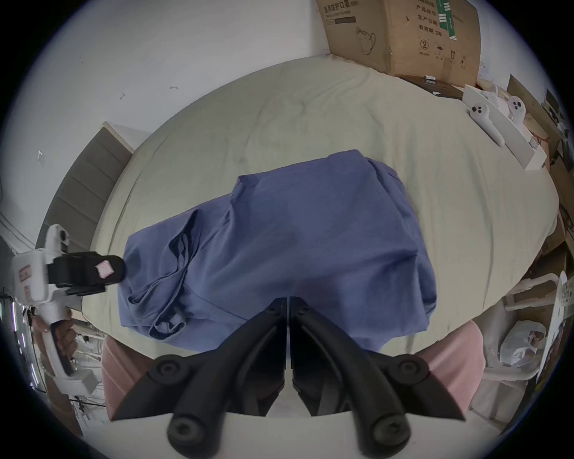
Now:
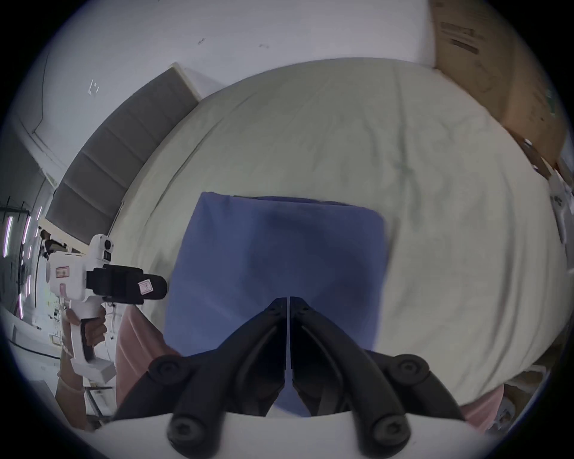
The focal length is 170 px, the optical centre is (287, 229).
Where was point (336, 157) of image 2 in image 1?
[198, 172]
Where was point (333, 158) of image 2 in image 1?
[196, 174]
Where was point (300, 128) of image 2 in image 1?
[184, 160]
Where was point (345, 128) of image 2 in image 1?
[210, 147]
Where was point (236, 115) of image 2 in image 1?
[152, 162]
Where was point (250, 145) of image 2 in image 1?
[156, 185]
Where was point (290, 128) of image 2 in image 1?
[179, 162]
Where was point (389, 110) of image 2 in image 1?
[249, 115]
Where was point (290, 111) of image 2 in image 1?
[182, 147]
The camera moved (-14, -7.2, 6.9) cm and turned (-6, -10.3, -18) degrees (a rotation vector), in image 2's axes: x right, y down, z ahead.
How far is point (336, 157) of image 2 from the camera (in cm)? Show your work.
Same point in image 1: (198, 172)
Lens distortion: too large to triangulate
Estimated depth ≈ 22.0 cm
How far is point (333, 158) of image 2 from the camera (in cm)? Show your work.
Same point in image 1: (196, 174)
Lens distortion: too large to triangulate
Estimated depth ≈ 22.0 cm
